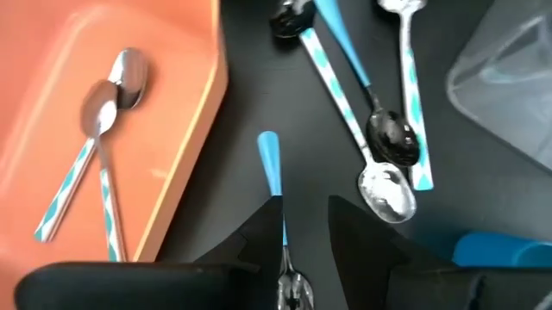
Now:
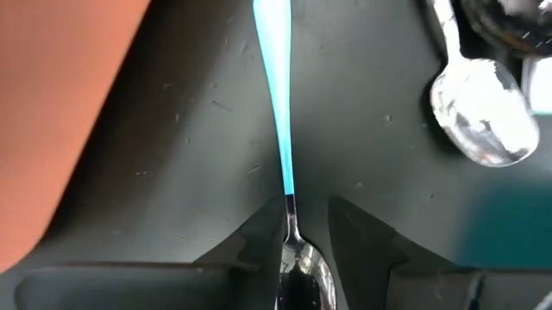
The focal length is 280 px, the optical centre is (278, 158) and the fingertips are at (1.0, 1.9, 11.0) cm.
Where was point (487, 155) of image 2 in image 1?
[387, 216]
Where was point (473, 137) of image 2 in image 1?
[379, 207]
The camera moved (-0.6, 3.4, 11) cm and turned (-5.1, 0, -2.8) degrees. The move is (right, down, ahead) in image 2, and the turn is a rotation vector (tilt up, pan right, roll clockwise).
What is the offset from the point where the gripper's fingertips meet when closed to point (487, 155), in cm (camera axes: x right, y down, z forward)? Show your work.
In image 1: (387, 216)
Lens distortion: small
Without the rotation = (387, 216) rotated by (5.1, 0, 2.8) degrees = (383, 196)
Parallax in x = 383 - 487 = -104 px
Pixels from centre = 383 - 278 = 105 px
Depth = (focal length * move right - pixels from centre * move ahead) / parallax = (280 * (-0.6) - 105 * 11) / (-104) = (-168 - 1155) / (-104) = -1323 / (-104) = 12.7 cm
Right of the camera = (x - centre x) * depth / focal length = (487 - 278) * 12.7 / 280 = 9.5 cm
Down from the camera = (y - centre y) * depth / focal length = (155 - 158) * 12.7 / 280 = -0.1 cm
From the fingertips = (right, down, depth) - fingertips = (9.5, -0.1, 12.7) - (1.0, 1.9, 11.0) = (8.5, -2.0, 1.7) cm
Between the fingers? no
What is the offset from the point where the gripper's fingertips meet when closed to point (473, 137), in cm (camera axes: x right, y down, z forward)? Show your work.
In image 1: (379, 207)
Lens distortion: small
Without the rotation = (379, 207) rotated by (5.1, 0, 2.8) degrees = (376, 186)
Parallax in x = 376 - 473 = -97 px
Pixels from centre = 376 - 278 = 98 px
Depth = (focal length * move right - pixels from centre * move ahead) / parallax = (280 * (-0.6) - 98 * 11) / (-97) = (-168 - 1078) / (-97) = -1246 / (-97) = 12.8 cm
Right of the camera = (x - centre x) * depth / focal length = (473 - 278) * 12.8 / 280 = 8.9 cm
Down from the camera = (y - centre y) * depth / focal length = (137 - 158) * 12.8 / 280 = -1.0 cm
From the fingertips = (right, down, depth) - fingertips = (8.9, -1.0, 12.8) - (1.0, 1.9, 11.0) = (7.9, -2.9, 1.8) cm
Between the fingers? no
